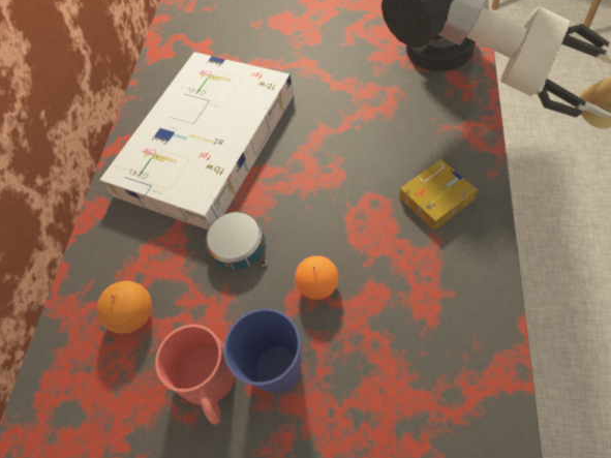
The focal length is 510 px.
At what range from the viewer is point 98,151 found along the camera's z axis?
4.172 feet

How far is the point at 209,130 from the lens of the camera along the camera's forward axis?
0.84 metres

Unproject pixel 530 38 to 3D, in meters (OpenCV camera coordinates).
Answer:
(0.316, -0.267, 0.709)

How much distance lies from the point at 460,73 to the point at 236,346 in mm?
616

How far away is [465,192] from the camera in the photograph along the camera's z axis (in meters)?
0.75

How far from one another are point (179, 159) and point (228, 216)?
0.442 feet

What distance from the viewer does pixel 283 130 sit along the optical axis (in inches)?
35.02

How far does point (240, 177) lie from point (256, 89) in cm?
16.4

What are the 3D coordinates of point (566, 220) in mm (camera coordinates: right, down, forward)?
(854, -28, 1676)

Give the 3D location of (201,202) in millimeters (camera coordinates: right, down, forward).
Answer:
(-157, -41, 775)

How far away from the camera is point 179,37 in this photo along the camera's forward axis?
1047mm

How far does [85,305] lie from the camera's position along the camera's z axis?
771 mm

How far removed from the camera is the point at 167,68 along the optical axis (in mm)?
1004

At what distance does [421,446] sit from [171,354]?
0.33m

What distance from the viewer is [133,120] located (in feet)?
3.10

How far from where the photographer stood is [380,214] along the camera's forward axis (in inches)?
30.84
